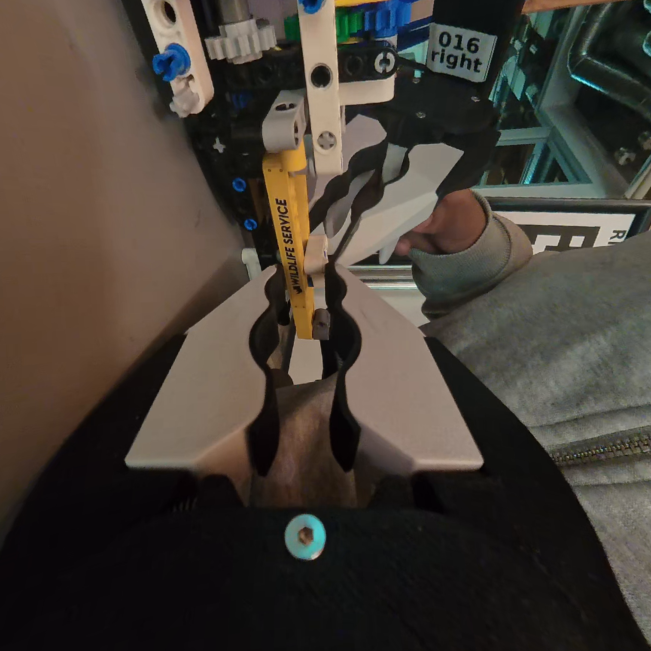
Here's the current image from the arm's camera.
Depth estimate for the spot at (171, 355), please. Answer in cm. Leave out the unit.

8.6

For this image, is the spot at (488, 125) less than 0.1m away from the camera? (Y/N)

N

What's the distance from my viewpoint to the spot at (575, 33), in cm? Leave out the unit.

309.2

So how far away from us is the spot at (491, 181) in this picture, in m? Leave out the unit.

4.302

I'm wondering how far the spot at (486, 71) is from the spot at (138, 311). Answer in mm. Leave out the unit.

238

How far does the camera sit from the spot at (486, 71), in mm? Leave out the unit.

202

